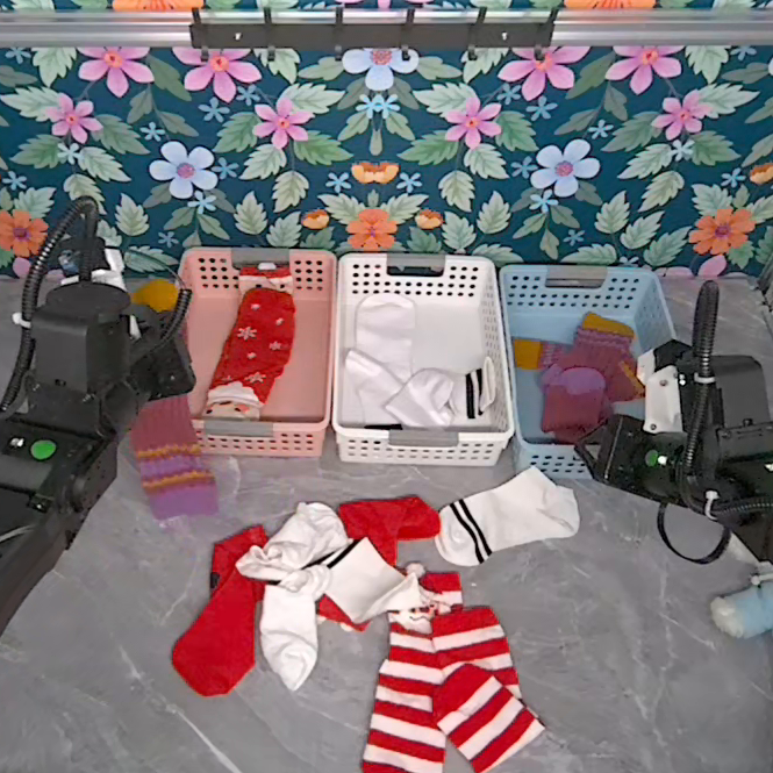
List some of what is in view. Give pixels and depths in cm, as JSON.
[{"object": "white folded sock", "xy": [530, 507], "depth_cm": 99.1}, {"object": "white ribbed sock", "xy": [310, 560], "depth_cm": 92.1}, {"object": "white sock black stripes", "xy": [479, 384], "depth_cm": 107.7}, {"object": "black hook rail", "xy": [407, 34], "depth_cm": 93.2}, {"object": "white plastic basket", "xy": [419, 377], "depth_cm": 110.3}]
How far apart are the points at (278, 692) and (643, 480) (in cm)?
41.6
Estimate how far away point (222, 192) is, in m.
1.143
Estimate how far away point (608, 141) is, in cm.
109.0
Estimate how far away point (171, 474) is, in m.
0.926
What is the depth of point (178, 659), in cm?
89.3
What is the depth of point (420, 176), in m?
1.124
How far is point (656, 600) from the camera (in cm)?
92.9
